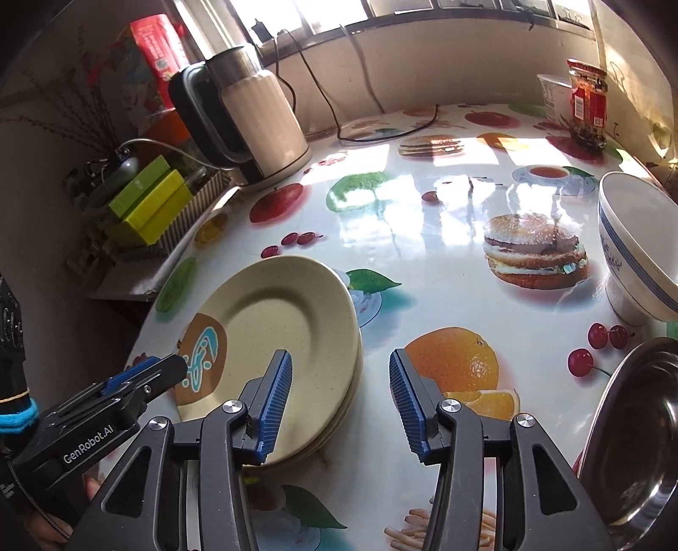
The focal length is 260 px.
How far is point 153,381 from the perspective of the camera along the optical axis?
120mm

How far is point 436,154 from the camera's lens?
27.9 cm

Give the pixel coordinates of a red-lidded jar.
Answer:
(587, 102)

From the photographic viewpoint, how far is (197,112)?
8.95 inches

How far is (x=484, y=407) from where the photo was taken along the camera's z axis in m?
0.115

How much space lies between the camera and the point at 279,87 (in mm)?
311

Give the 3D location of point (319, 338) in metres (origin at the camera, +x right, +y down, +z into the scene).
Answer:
(-0.011, 0.029, 0.146)

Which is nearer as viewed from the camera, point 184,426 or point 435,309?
point 184,426

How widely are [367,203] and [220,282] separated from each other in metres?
0.180

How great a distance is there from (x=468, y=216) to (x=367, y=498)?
22.1cm

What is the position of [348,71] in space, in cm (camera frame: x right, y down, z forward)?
(2.1, -46.9, 42.0)

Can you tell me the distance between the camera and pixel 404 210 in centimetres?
23.3

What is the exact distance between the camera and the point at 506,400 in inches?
4.41

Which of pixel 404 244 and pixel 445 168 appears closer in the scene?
pixel 404 244

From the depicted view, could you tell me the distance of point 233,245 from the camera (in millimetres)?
303

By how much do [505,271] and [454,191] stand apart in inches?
4.27

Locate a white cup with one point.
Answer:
[551, 96]

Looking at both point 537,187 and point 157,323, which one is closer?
point 537,187

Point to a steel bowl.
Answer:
[636, 437]

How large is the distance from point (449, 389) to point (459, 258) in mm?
97

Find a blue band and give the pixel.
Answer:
(629, 255)
